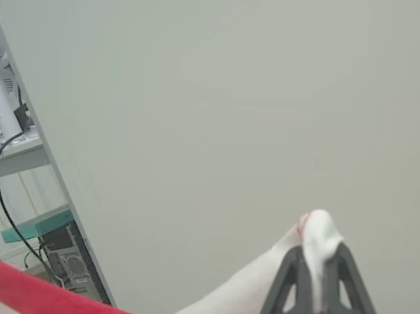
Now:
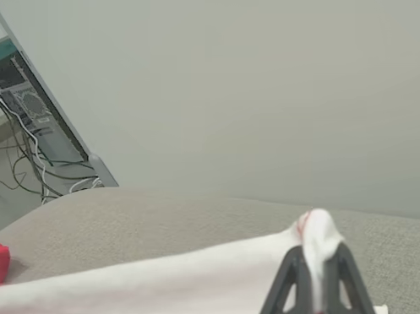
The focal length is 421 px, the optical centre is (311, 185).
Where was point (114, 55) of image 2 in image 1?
[166, 249]
